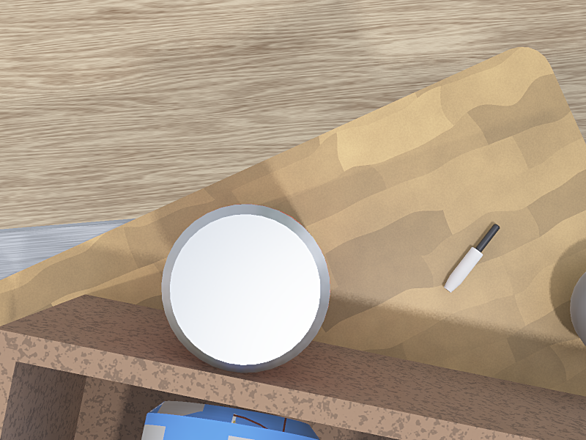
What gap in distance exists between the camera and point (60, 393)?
1.134 feet

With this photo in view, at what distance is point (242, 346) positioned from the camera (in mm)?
272

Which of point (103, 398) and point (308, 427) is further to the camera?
point (103, 398)

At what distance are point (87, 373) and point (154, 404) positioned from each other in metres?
0.125

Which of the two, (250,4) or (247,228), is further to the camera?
(250,4)

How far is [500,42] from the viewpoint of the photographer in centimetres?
106.7

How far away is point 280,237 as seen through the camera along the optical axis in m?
0.272

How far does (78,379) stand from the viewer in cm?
37.4

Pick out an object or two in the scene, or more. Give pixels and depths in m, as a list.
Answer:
- can [245, 288]: 0.272 m

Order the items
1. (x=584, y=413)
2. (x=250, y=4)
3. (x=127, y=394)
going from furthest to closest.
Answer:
(x=250, y=4) → (x=127, y=394) → (x=584, y=413)

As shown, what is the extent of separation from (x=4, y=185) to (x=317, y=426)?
82.9cm

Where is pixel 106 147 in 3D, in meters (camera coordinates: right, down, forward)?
(-0.282, -0.109, 1.068)

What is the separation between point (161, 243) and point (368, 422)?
171mm

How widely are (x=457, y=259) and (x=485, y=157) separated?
2.32 inches

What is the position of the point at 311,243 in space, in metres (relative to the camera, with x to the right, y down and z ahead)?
(0.007, 0.009, 0.274)

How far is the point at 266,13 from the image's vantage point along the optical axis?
1.067 metres

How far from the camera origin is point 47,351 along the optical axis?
27.4 centimetres

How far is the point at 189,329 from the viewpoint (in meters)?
0.272
